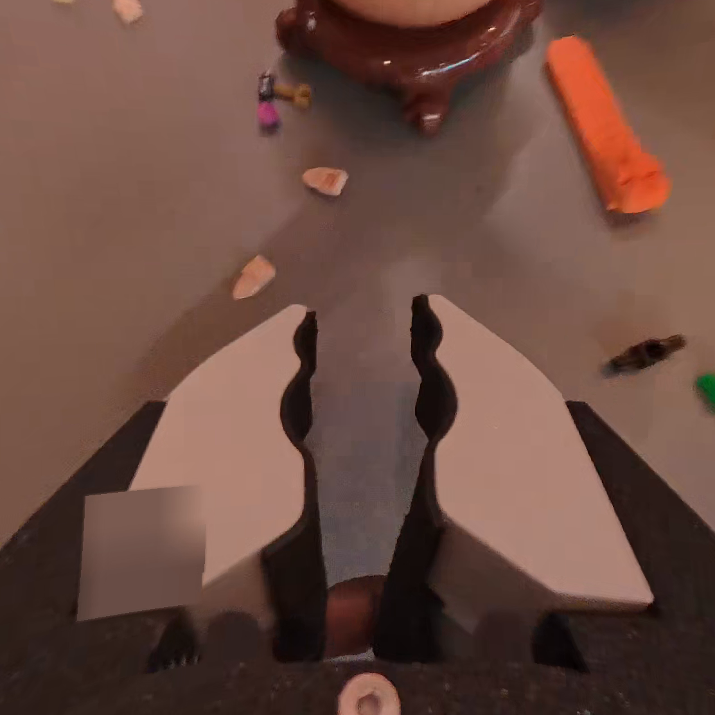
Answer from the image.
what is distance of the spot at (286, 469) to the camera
The depth is 8.0 cm.
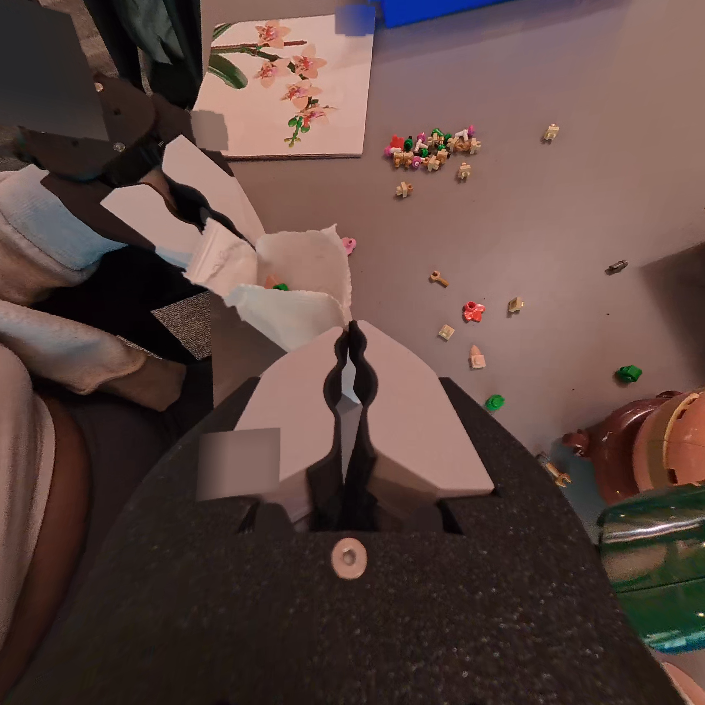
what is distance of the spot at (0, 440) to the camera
The depth is 18.3 cm.
